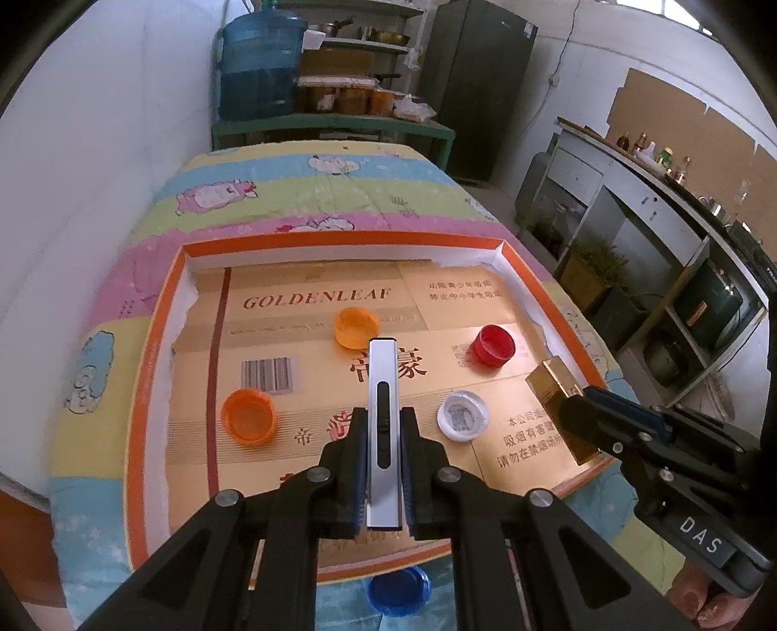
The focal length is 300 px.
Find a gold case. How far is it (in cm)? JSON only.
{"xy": [558, 389], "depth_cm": 13.6}
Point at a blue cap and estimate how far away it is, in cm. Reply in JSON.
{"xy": [398, 589], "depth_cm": 10.6}
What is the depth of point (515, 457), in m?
0.165
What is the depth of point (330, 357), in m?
0.187
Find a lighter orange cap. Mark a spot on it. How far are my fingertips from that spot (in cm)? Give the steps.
Where the fingertips would meet: at (384, 416), depth ~ 13.1 cm
Lighter orange cap: at (357, 327), depth ~ 19.6 cm
Forward = object depth - fingertip depth = 19.6 - 13.1 = 6.5 cm
Right of the fingertips ~ -1.8 cm
Down from the fingertips ~ -4.2 cm
Straight-line distance = sqrt(forward**2 + right**2 + down**2) = sqrt(6.5**2 + (-1.8)**2 + (-4.2)**2) = 7.9 cm
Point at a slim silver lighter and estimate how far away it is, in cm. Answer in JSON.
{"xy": [383, 412], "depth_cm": 11.1}
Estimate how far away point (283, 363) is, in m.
0.178
